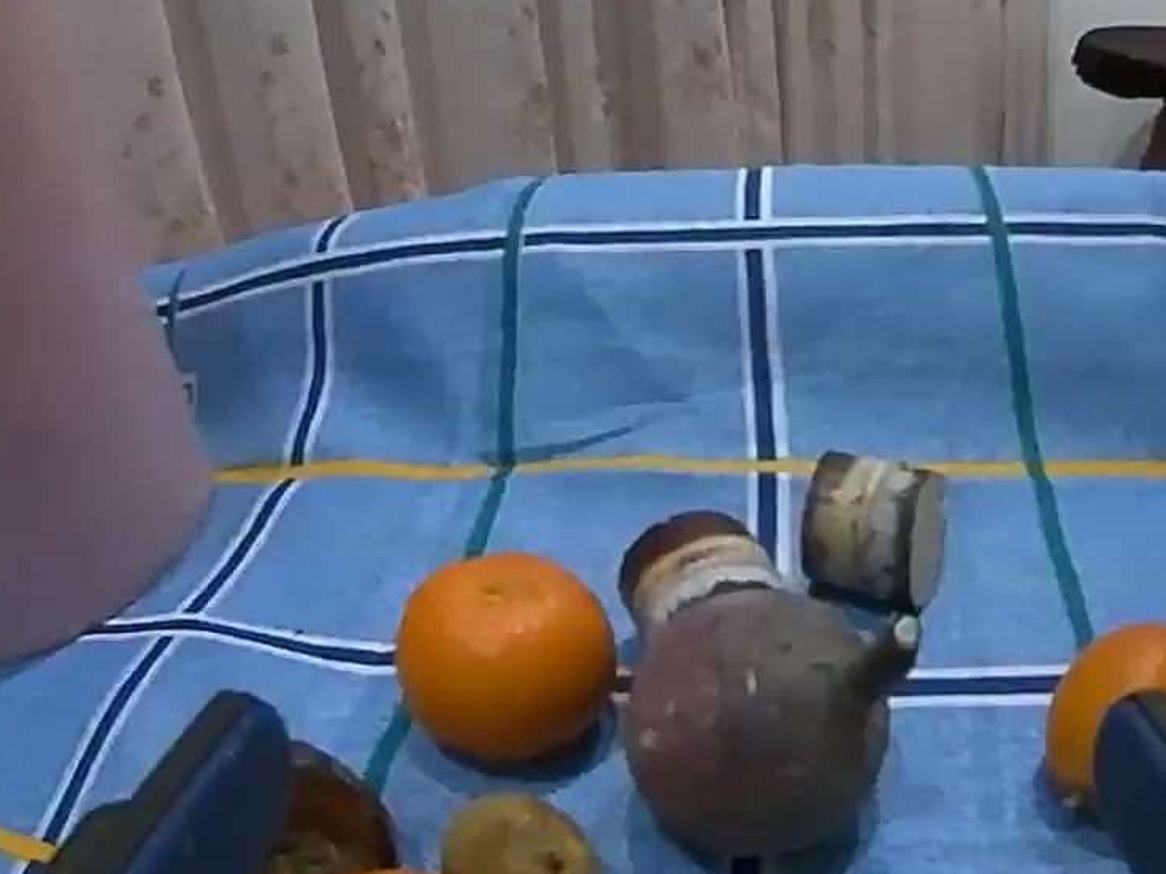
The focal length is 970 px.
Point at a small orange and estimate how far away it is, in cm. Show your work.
Location: (508, 659)
Opposite edges: (395, 656), (614, 656)
Apparent size = 614 - 395 = 219 px
True size ≈ 4.5 cm
Distance from the camera = focal length * true size / apparent size = 970 * 4.5 / 219 = 19.9 cm
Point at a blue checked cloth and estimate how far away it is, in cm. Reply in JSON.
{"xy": [1125, 365], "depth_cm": 27.2}
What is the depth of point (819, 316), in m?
0.292
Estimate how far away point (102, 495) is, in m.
0.242
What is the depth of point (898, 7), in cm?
175.4
